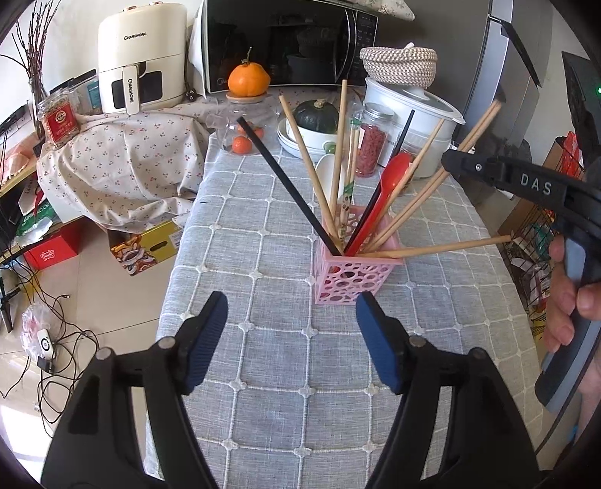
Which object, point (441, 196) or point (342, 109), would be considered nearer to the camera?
point (342, 109)

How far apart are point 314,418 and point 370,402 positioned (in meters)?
0.064

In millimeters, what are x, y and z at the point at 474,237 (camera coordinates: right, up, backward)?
(359, 10, -381)

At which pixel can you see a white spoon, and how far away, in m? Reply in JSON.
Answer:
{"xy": [326, 172], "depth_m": 0.219}

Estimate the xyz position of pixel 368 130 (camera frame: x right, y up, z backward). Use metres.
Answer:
(0.126, 0.206, -0.376)

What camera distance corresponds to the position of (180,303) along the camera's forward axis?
25.2 centimetres

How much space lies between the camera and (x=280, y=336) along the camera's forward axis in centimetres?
24.7

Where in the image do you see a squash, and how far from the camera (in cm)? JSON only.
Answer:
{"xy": [316, 116], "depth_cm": 41.4}

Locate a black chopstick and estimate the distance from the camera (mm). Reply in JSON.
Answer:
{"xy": [286, 183], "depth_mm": 146}

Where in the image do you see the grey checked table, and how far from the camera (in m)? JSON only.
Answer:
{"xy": [263, 396], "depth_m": 0.201}

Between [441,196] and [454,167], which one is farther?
[441,196]

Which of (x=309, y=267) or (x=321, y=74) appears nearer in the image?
(x=309, y=267)

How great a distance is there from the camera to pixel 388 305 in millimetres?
283

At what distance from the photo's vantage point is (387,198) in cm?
23.1

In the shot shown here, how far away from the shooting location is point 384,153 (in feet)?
1.414

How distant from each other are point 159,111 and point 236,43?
0.235 metres

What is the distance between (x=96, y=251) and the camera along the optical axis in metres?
0.603

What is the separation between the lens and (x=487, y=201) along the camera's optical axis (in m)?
1.065

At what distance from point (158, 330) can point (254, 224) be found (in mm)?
203

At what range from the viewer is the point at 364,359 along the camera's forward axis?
23.7cm

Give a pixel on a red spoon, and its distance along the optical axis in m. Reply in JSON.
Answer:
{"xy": [390, 180], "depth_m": 0.223}

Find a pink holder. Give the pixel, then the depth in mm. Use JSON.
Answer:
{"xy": [352, 276], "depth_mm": 229}

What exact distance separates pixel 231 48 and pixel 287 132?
0.236 meters
